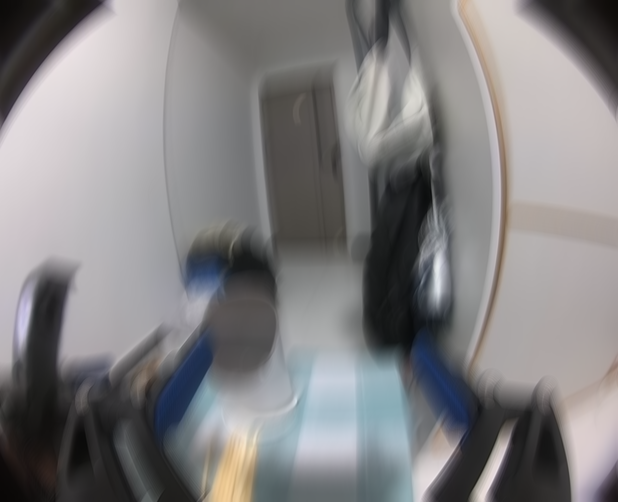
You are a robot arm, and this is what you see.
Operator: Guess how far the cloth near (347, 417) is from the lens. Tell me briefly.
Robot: The depth is 0.281 metres.
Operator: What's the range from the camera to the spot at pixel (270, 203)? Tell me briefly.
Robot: I'd say 2.578 metres.
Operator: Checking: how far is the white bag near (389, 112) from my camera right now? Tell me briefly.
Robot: Somewhere near 0.421 metres.
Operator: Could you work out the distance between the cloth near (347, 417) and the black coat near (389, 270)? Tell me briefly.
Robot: Best guess: 0.307 metres.
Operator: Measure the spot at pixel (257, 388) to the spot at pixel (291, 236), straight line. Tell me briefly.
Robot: My estimate is 2.519 metres.
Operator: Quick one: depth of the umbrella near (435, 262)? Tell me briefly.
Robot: The umbrella near (435, 262) sits about 0.402 metres away.
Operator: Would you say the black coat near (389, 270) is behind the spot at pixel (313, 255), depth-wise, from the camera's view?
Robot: No.
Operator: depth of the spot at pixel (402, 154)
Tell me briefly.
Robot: Around 0.402 metres.
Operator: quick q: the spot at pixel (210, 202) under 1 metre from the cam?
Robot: No.
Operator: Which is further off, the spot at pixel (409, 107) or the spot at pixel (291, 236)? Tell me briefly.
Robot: Looks like the spot at pixel (291, 236).
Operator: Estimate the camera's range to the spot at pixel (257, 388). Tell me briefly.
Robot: The spot at pixel (257, 388) sits about 0.238 metres away.
